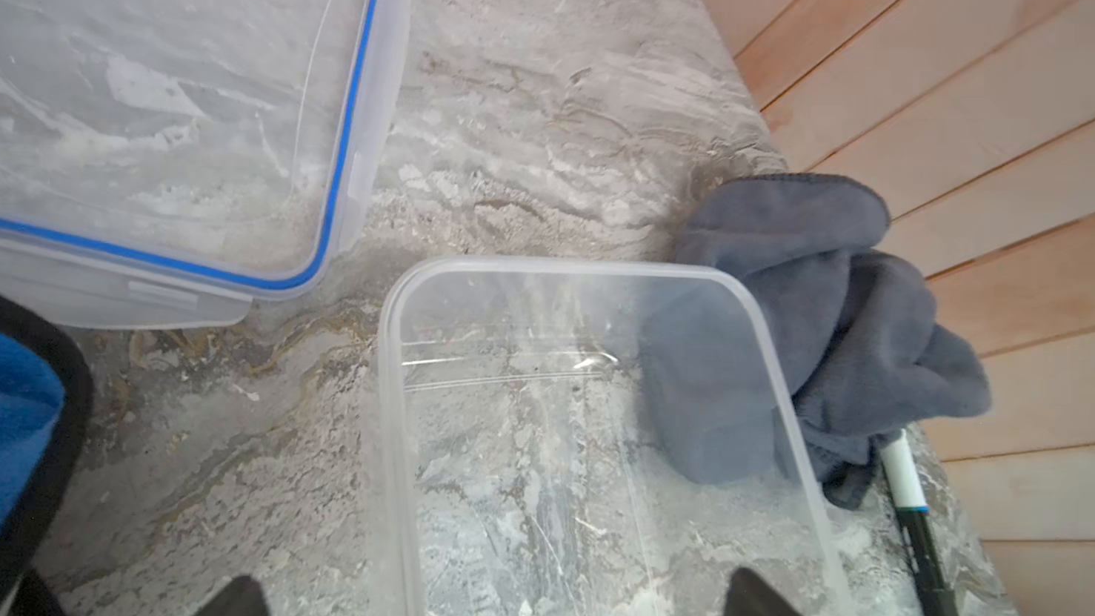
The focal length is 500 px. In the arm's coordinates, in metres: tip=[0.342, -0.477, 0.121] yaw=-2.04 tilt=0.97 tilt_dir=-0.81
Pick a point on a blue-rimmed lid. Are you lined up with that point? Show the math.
Blue-rimmed lid: pixel (97, 87)
Where the gripper would land if lowered vertically: (373, 574)
Error right in the image ≈ -0.123 m
Error up in the image ≈ 0.157 m
Image right, in the arm's axes = (cos(yaw), sin(yaw)) = (cos(-2.04), sin(-2.04)) = (-0.452, -0.892)
Image up, in the arm's axes = (-sin(yaw), cos(yaw)) = (0.892, -0.452)
Move = error right · image right + error up · image up = -0.123 · (-0.452, -0.892) + 0.157 · (0.892, -0.452) = (0.196, 0.039) m
Target = tip + move = (0.342, -0.477) + (0.196, 0.039) = (0.538, -0.438) m
Distance to move = √(0.196² + 0.039²) = 0.200 m
Lined up (within 0.02 m)? 0.200 ≥ 0.02, so no
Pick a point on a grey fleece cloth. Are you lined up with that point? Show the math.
Grey fleece cloth: pixel (877, 368)
Where the gripper would land if lowered vertically: (373, 574)
Error right in the image ≈ 0.208 m
Error up in the image ≈ 0.079 m
Image right, in the arm's axes = (cos(yaw), sin(yaw)) = (cos(-2.04), sin(-2.04)) = (-0.452, -0.892)
Image up, in the arm's axes = (-sin(yaw), cos(yaw)) = (0.892, -0.452)
Move = error right · image right + error up · image up = 0.208 · (-0.452, -0.892) + 0.079 · (0.892, -0.452) = (-0.024, -0.221) m
Target = tip + move = (0.342, -0.477) + (-0.024, -0.221) = (0.318, -0.698) m
Distance to move = √((-0.024)² + (-0.221)²) = 0.222 m
Lined up (within 0.02 m)? 0.222 ≥ 0.02, so no
